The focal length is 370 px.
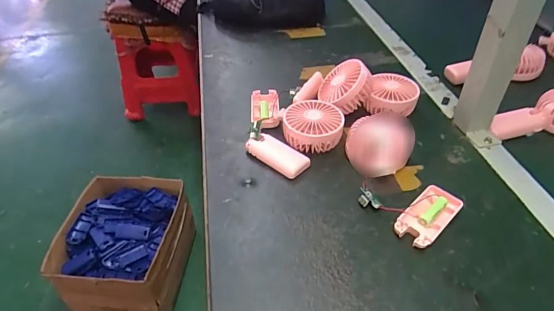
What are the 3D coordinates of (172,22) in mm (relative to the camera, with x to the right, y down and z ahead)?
(-373, -477, 1338)

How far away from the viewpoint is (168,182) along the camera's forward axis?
3.783 ft

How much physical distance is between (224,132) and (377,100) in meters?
0.24

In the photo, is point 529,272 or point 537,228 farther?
point 537,228

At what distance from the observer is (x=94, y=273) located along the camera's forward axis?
3.176 ft

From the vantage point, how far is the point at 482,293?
1.267 ft

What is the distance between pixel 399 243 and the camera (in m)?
0.43

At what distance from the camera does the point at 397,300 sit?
37.7 cm

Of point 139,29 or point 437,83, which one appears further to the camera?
point 139,29

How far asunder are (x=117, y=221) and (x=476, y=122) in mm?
923

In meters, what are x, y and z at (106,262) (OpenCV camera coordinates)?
(-0.453, 0.284, 0.993)

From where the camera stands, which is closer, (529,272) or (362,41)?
(529,272)

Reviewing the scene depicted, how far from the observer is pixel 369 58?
2.678 feet

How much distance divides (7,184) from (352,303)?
6.149ft

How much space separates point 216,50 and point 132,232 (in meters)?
0.57

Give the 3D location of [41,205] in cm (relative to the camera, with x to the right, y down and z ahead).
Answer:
(-91.0, 19.4, 144.5)

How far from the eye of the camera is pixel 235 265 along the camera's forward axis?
408 mm

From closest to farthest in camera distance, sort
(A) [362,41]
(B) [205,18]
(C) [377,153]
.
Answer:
(C) [377,153], (A) [362,41], (B) [205,18]

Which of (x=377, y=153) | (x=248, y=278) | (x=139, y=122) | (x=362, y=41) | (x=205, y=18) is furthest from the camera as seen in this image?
(x=139, y=122)

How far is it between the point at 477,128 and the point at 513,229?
19.3 cm

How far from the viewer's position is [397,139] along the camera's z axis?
20.13 inches

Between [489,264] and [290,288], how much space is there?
22.3 cm

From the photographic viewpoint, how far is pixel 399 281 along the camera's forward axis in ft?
1.28
